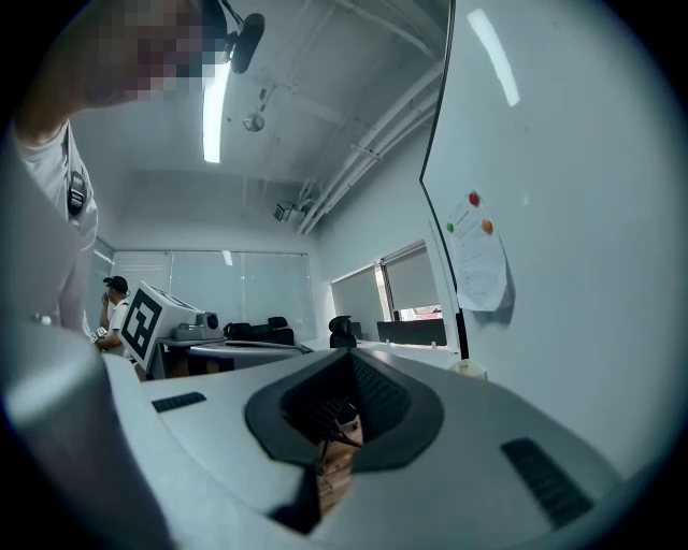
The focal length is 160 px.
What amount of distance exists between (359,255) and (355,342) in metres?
1.31

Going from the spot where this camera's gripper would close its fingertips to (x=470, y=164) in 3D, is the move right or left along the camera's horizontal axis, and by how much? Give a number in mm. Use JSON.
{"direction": "right", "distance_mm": 296}

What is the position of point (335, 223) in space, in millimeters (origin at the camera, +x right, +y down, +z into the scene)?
(-195, -809, 2634)

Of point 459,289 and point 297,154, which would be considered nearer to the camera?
point 459,289

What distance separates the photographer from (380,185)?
184.5cm

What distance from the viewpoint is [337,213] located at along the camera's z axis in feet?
8.49

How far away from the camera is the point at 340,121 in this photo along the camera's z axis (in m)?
1.58

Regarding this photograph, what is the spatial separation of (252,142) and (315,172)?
3.634 ft

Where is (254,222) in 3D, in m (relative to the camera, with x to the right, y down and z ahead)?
(-1.635, -0.870, 2.553)

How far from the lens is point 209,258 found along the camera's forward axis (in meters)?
2.08

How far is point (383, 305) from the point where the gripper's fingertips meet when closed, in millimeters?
1973

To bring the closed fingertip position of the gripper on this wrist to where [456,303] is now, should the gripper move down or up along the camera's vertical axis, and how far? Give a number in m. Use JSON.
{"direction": "down", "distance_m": 0.193}

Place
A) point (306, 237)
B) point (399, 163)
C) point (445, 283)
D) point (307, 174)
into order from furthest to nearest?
point (306, 237), point (307, 174), point (399, 163), point (445, 283)

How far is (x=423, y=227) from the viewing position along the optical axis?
1.40 m

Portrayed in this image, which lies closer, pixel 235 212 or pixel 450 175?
pixel 450 175

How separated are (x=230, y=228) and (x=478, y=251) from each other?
3.10 metres

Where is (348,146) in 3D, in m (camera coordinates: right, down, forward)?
(0.016, -1.817, 2.000)

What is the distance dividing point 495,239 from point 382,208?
5.629 feet

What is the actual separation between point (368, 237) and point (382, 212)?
1.239ft

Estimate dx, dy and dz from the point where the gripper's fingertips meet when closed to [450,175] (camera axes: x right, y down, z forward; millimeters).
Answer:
(306, -335, 278)

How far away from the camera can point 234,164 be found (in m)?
2.06

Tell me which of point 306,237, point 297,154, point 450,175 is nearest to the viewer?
point 450,175

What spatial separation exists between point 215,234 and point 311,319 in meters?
2.14

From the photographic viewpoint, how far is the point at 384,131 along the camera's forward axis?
1.37m

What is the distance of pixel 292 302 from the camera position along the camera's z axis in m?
2.60

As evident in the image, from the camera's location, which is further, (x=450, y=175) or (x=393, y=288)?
(x=393, y=288)

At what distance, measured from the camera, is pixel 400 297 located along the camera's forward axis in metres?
1.82
